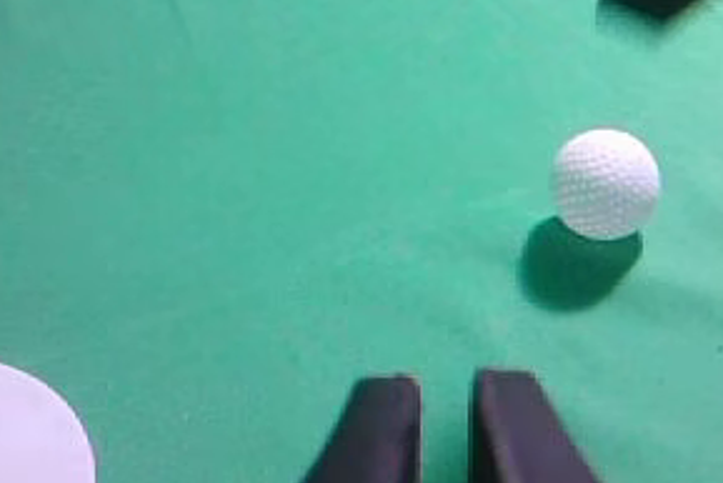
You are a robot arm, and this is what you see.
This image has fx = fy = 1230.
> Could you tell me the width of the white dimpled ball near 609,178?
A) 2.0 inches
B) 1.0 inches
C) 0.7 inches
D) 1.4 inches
D
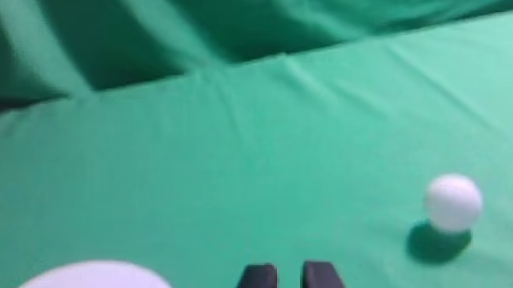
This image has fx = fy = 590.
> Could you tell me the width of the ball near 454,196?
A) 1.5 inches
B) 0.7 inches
A
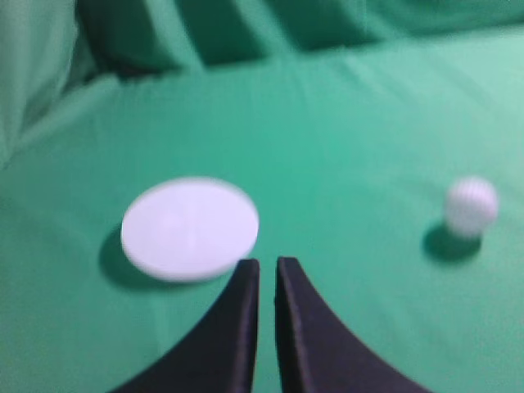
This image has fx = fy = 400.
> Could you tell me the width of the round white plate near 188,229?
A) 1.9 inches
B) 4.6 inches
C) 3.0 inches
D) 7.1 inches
B
